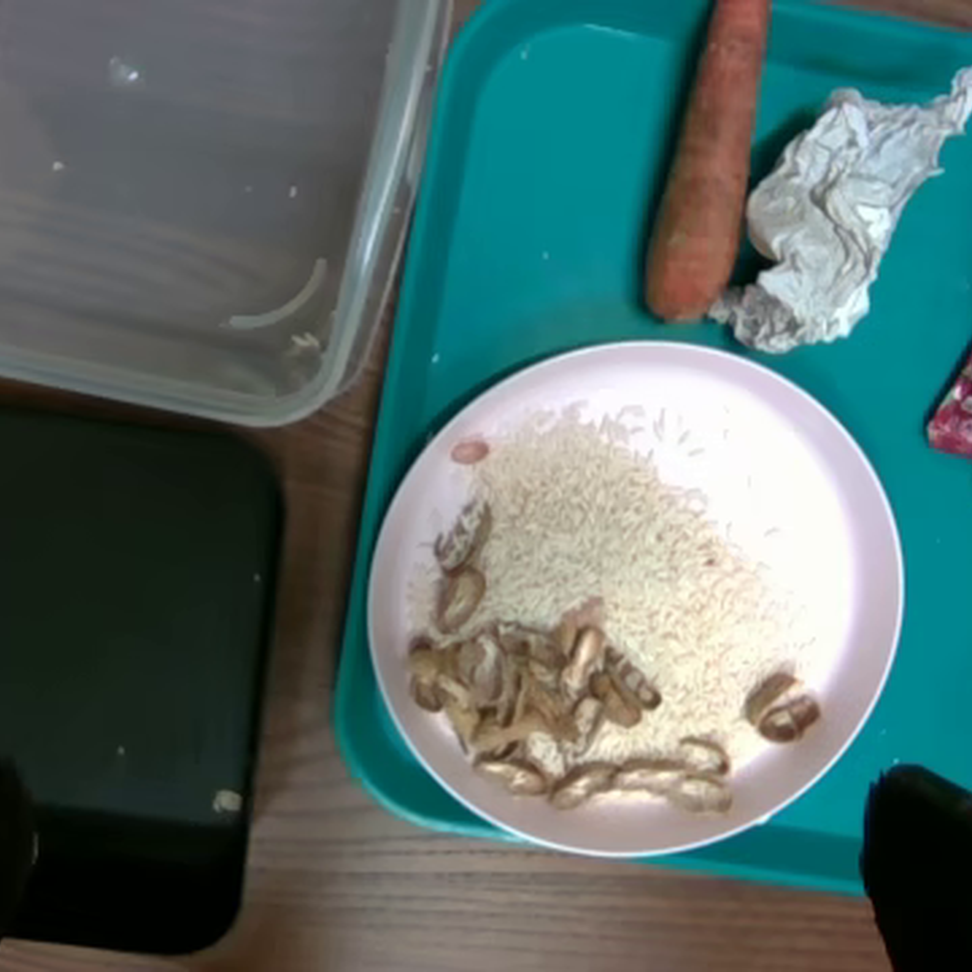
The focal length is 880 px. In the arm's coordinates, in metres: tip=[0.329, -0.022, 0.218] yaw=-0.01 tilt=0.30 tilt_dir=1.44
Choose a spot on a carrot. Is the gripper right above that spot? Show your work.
Carrot: pixel (697, 228)
Going straight down, the gripper lands at: (424, 491)
Error right in the picture ≈ 0.084 m
Error up in the picture ≈ 0.088 m
Picture right, in the arm's axes = (cos(yaw), sin(yaw)) = (cos(-0.01), sin(-0.01)) = (1.000, -0.010)
Picture up, in the arm's axes = (-sin(yaw), cos(yaw)) = (0.010, 1.000)
Move = error right × picture right + error up × picture up = 0.084 × (1.000, -0.010) + 0.088 × (0.010, 1.000) = (0.085, 0.087) m
Target = tip + move = (0.329, -0.022) + (0.085, 0.087) = (0.414, 0.065) m
Length of the move = √(0.085² + 0.087²) = 0.122 m
Lined up (within 0.02 m)? 0.122 ≥ 0.02, so no
